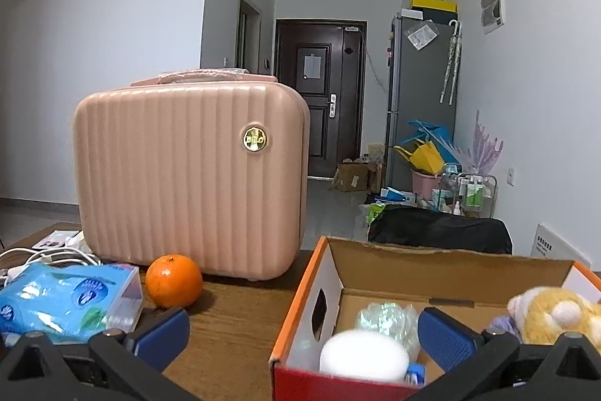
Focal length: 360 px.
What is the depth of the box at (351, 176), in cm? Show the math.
Real span ≈ 39.9 cm
Opposite edges: (334, 176), (368, 176)
Apparent span = 368 - 334 = 34 px
Depth = focal length × real span / apparent span = 360 × 39.9 / 34 = 422.5 cm
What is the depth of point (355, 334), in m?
0.246
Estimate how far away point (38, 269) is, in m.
0.288
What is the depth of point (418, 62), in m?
2.621
